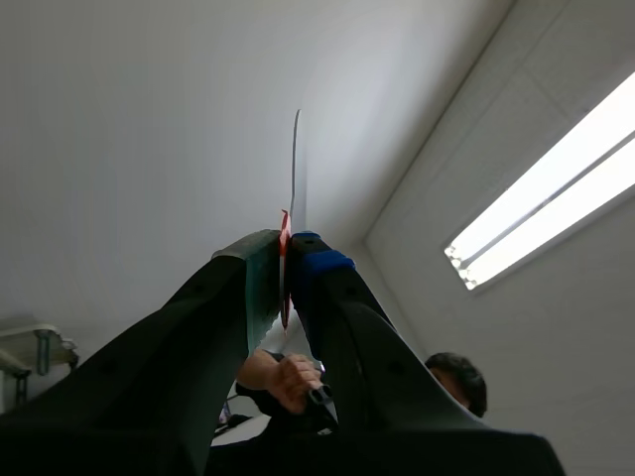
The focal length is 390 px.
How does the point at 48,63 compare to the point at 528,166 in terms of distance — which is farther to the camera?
the point at 528,166

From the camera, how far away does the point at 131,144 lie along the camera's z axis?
114.7cm

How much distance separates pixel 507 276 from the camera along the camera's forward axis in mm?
1697

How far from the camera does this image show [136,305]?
209.3 cm

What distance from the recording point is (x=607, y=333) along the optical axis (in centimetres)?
138.0

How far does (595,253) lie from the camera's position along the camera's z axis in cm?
133.1

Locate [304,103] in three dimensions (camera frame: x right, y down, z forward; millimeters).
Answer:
(-66, -448, 1310)

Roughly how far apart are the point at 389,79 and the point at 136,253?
1.247 metres

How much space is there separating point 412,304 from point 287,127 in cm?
147.4

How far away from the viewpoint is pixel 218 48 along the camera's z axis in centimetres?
100.0

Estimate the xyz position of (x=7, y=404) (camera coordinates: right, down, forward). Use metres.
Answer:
(-1.518, 0.808, 1.838)

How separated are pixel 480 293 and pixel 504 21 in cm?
116.2

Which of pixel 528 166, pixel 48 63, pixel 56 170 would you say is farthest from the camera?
pixel 528 166

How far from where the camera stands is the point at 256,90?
3.862ft

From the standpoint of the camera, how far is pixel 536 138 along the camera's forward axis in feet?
4.551

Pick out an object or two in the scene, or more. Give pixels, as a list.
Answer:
- thin strip [296, 169]

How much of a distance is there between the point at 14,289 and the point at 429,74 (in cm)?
179.9

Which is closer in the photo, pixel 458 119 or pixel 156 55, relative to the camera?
pixel 156 55
